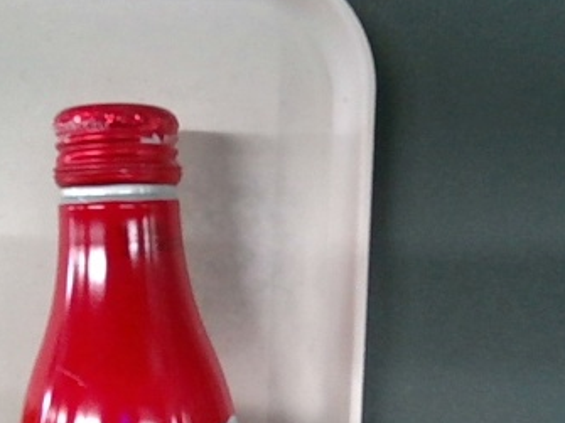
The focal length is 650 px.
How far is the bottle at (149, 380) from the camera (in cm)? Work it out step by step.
True span ≈ 4.1 cm
Edge pixels: (31, 380), (223, 380)
Span in pixels = 223 − 31 = 192 px
Depth = focal length × true span / span in pixels = 650 × 4.1 / 192 = 13.9 cm
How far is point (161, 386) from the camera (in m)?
0.132
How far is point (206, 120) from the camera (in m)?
0.177
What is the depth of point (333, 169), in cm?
17.5
